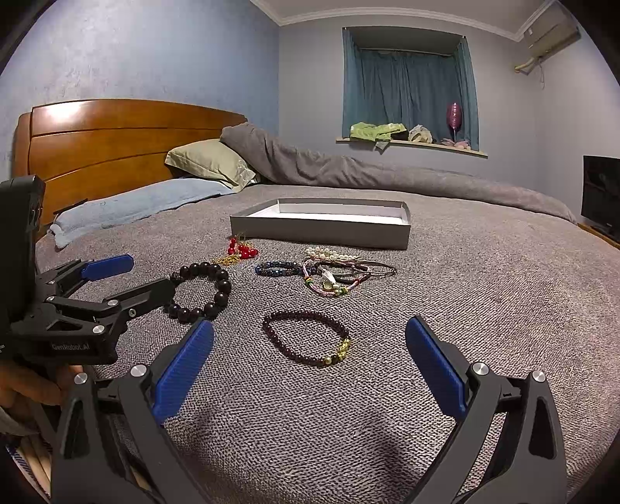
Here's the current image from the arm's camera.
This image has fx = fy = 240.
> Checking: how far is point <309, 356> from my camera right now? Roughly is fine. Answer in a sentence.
From where the picture was taken, point <309, 356> is about 17 cm away.
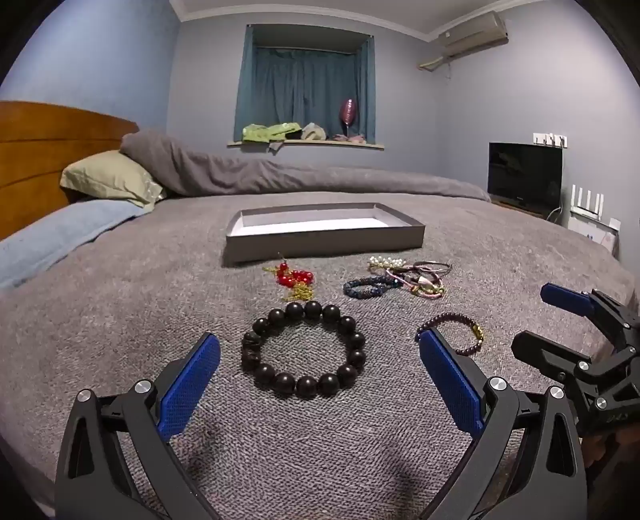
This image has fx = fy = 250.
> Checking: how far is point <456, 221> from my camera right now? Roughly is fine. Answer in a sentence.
From where the picture was taken, point <456, 221> is about 54 cm away.
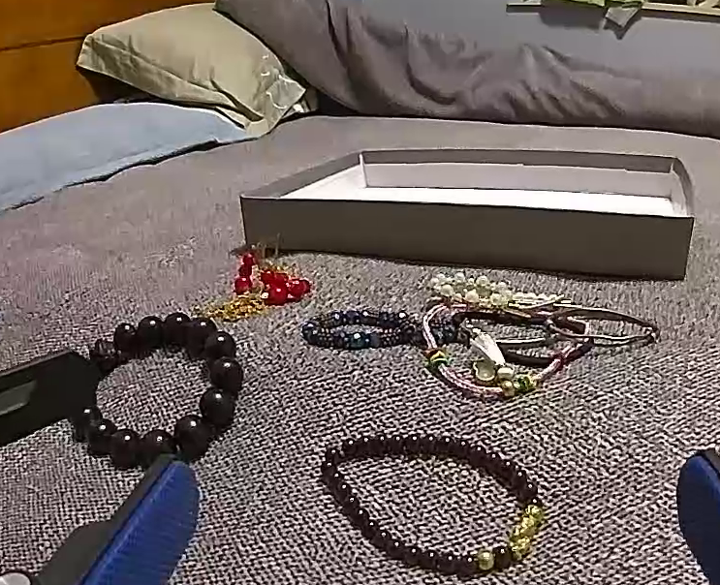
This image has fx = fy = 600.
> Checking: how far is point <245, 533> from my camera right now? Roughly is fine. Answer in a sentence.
From where the picture was taken, point <245, 533> is about 18 cm away.
